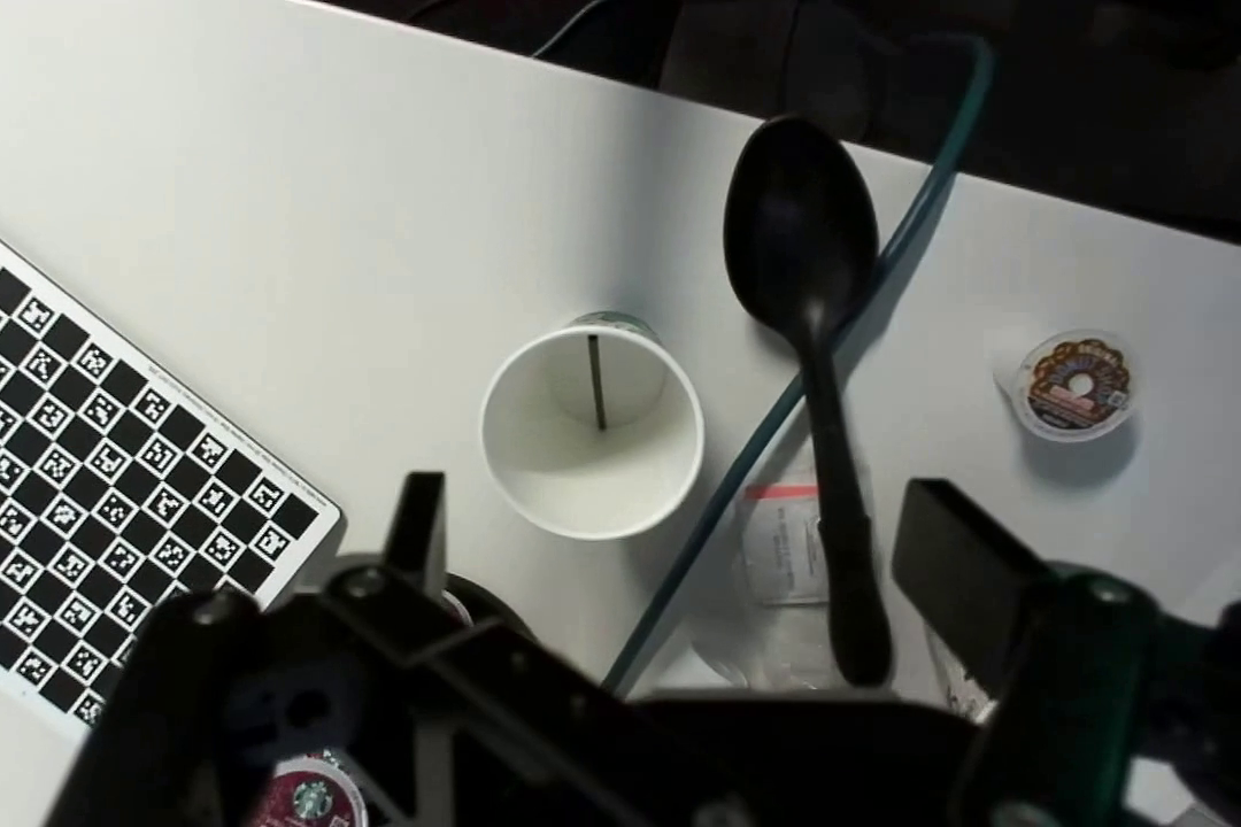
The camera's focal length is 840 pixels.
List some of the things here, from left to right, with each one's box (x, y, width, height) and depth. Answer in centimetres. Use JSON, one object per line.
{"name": "white paper cup", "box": [480, 312, 224, 228], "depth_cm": 43.4}
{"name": "black spoon", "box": [724, 117, 168, 569], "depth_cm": 36.4}
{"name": "clear plastic bag", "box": [729, 443, 119, 248], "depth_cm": 44.5}
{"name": "coffee pod", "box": [997, 330, 142, 113], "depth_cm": 35.7}

